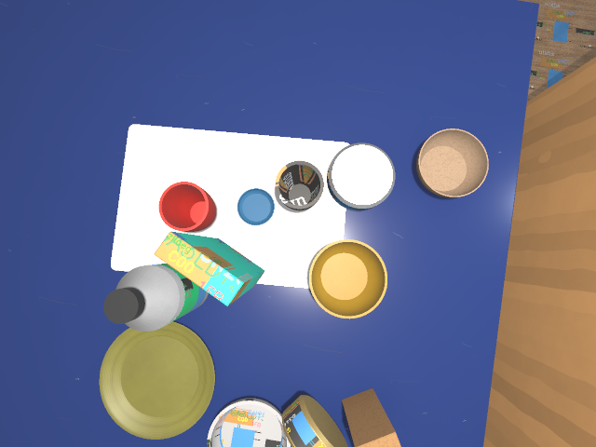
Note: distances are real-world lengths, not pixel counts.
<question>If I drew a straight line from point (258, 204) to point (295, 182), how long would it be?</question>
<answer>approx. 2.3 inches</answer>
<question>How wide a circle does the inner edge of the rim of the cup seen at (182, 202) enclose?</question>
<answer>approx. 2.0 inches</answer>
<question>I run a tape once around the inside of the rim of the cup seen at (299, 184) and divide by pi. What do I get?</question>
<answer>approx. 1.9 inches</answer>
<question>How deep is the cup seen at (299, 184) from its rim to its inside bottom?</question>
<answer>approx. 2.9 inches</answer>
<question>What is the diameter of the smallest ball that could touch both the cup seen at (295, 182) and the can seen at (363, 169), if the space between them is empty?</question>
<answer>approx. 0.6 inches</answer>
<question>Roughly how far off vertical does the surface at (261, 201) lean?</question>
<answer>approx. 90 deg</answer>
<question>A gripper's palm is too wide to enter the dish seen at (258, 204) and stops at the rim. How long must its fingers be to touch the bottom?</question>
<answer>approx. 0.3 inches</answer>
